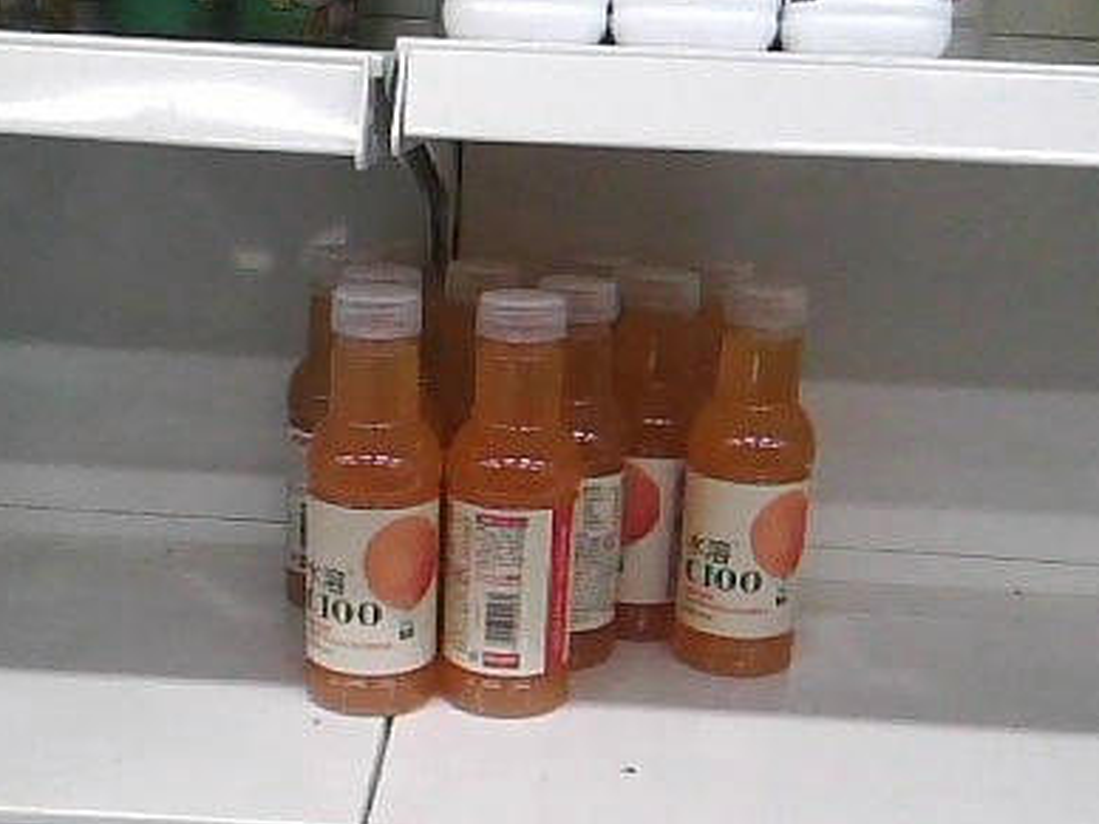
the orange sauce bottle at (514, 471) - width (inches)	2.2
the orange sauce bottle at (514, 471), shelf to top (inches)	7.5
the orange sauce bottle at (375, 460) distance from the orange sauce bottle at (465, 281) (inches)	5.1
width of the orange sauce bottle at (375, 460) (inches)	2.3
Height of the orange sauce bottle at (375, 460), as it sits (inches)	7.5
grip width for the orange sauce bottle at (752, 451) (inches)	2.3
